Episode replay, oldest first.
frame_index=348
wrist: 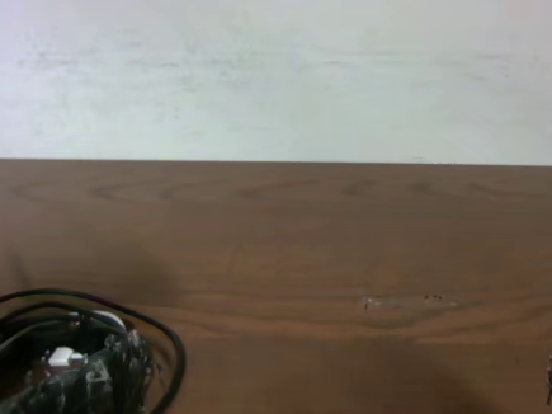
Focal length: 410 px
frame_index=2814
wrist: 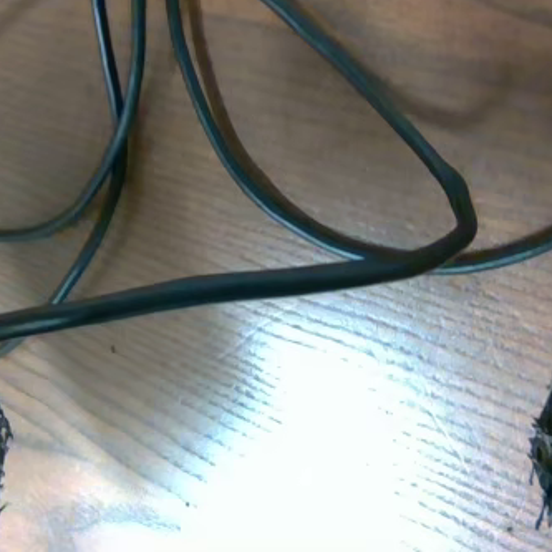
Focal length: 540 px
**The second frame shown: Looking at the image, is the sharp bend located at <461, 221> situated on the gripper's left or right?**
Right.

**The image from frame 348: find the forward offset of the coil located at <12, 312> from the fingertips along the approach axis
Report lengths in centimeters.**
About 21.0cm.

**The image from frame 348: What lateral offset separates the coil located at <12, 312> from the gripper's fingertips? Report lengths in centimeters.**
Left: 27.7cm.

